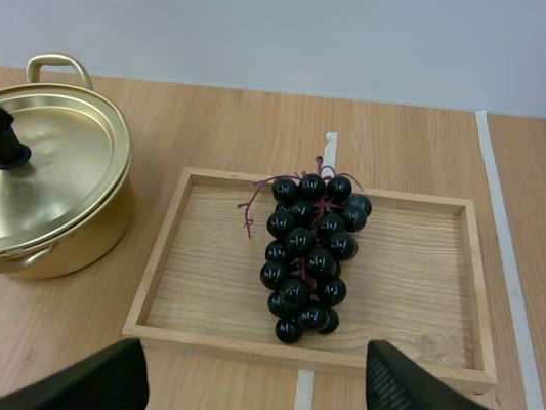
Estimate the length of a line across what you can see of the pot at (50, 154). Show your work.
Physical size ≈ 18.9 cm
Edge pixels: (51, 54), (51, 277)
Size in pixels = 277 - 54 = 223 px
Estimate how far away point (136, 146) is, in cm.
40.3
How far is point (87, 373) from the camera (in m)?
0.088
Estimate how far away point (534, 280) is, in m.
0.330
